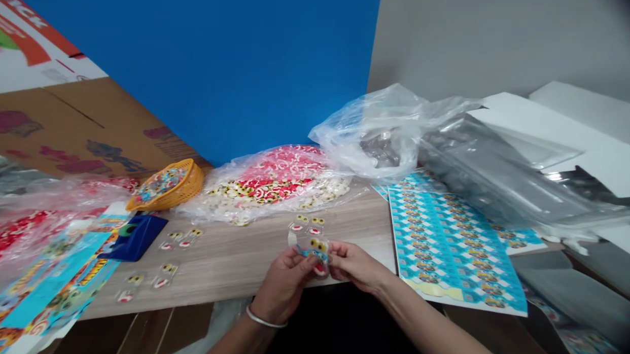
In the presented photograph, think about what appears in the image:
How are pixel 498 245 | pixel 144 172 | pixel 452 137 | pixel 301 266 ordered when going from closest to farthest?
1. pixel 301 266
2. pixel 498 245
3. pixel 452 137
4. pixel 144 172

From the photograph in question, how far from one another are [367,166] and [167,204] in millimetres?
657

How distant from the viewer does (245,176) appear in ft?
1.92

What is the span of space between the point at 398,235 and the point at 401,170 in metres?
0.24

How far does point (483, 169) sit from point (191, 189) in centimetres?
82.7

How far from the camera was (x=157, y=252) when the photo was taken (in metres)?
0.45

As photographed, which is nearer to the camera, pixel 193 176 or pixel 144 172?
pixel 193 176

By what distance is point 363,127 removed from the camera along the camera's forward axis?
1.763 feet

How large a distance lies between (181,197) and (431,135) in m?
0.88

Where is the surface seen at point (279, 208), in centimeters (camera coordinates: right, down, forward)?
(-10.8, 12.7, 48.2)

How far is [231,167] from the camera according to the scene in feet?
1.85

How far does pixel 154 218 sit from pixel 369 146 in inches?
32.45

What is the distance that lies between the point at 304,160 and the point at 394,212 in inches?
13.91

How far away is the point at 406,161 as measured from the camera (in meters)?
0.53

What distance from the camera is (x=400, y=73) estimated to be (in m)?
0.89

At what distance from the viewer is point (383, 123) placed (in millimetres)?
530

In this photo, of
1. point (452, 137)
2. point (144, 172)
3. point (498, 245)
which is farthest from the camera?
point (144, 172)

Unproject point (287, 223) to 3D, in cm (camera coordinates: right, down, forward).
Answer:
(-8.2, 18.4, 47.0)

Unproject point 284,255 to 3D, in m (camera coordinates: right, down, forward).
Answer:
(-0.055, 0.190, 0.285)

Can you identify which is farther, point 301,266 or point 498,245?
point 498,245

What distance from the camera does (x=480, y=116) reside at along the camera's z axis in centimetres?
52.0

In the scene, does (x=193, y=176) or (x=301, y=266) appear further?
(x=193, y=176)

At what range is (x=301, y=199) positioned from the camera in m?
0.51
